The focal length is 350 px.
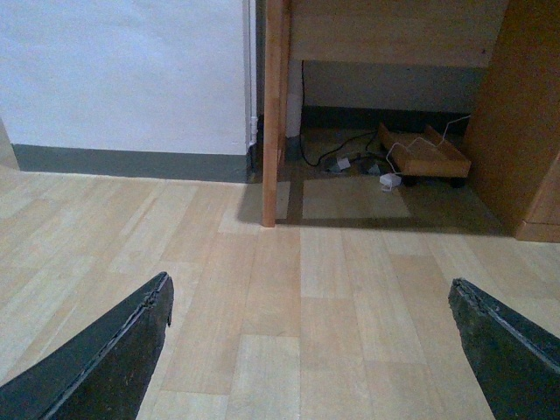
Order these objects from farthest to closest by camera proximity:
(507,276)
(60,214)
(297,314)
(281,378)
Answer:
(60,214) → (507,276) → (297,314) → (281,378)

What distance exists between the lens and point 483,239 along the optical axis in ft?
3.351

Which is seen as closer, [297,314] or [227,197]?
[297,314]

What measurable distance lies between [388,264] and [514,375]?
87.4 cm

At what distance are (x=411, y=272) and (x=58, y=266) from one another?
2.952 feet

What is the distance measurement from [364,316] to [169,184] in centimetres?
84.1

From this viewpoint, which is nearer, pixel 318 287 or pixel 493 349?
pixel 493 349

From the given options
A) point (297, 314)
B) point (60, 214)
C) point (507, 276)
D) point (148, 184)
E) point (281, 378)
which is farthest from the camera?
point (148, 184)

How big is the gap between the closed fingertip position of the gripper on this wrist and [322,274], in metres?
0.792

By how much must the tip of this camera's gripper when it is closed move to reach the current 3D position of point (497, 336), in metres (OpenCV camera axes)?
(0.042, 0.007, -0.021)

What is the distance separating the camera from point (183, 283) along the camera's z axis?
839 mm

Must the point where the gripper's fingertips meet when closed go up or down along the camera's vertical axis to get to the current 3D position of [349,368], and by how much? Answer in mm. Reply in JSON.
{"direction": "down", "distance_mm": 264}

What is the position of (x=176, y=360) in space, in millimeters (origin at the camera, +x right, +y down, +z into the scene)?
(-193, 273, 650)

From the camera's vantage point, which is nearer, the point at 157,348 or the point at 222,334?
the point at 157,348

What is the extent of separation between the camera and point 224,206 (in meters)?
1.150

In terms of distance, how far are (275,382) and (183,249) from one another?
0.467 m

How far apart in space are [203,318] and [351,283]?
356 mm

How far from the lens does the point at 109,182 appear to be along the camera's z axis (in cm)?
127.2

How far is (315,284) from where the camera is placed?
33.11 inches

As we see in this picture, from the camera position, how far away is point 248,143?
1156 millimetres

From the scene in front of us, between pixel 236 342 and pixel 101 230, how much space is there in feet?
1.933

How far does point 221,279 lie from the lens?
2.804 ft

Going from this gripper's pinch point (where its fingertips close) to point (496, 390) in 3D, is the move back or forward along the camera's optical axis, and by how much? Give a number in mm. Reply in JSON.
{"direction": "back", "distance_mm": 20}

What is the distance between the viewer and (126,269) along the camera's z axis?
2.885ft

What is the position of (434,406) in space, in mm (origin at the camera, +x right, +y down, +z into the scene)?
(261, 323, 584)

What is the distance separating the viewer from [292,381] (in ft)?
2.032

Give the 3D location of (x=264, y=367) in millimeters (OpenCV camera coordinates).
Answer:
(-27, 282, 642)
